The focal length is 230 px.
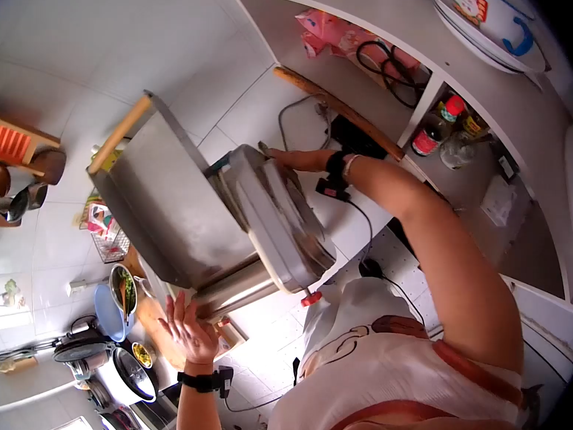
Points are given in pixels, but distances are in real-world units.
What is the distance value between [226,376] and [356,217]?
0.490 metres

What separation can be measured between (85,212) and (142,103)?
1.583 feet

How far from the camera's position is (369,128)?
54.9 centimetres

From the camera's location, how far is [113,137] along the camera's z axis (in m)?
0.259

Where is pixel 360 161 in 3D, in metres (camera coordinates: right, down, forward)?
(0.127, -0.091, 0.368)

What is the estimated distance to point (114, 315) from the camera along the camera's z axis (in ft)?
2.713

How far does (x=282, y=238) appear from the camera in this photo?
294 millimetres

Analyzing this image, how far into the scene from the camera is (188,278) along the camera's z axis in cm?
38.4

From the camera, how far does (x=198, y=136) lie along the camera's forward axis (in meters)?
0.689

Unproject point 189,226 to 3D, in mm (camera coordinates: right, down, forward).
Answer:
(-158, 18, 350)

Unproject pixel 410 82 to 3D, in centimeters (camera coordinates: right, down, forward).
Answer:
(36.2, -37.2, 49.6)

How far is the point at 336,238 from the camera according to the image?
1.916ft

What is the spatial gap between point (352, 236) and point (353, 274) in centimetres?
70.3

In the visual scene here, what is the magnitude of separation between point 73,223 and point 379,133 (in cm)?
93.8

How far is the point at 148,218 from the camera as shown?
1.144 ft

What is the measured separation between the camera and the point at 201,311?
0.372 metres

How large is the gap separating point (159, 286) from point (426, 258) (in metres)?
0.420
